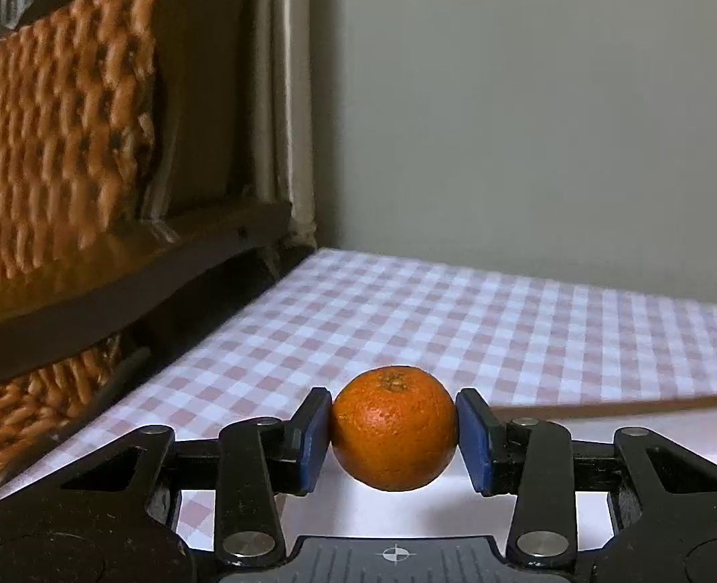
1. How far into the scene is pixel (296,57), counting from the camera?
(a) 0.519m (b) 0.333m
a
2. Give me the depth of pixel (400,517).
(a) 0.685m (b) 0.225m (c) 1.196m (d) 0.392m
b
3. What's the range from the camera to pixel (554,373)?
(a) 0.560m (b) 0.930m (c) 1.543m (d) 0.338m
d
